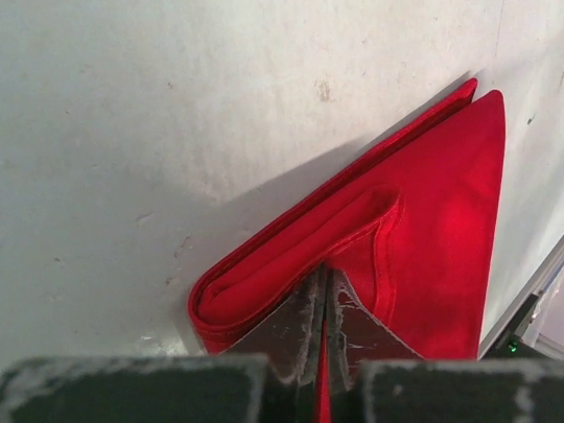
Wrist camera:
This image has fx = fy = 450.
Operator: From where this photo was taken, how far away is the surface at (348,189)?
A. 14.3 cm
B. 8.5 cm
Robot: A
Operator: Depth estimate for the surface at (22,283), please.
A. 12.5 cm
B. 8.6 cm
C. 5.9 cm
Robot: B
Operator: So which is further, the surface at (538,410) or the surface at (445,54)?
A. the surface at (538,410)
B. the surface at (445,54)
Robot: B
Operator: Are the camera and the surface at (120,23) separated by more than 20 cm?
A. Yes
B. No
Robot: B
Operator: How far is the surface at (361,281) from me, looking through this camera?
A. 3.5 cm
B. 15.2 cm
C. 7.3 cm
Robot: B
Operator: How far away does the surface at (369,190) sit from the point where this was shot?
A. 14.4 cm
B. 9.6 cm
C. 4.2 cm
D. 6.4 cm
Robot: A
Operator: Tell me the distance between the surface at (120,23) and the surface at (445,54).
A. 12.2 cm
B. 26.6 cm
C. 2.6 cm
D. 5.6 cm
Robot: A
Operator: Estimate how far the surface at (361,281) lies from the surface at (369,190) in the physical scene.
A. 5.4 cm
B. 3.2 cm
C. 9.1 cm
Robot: B
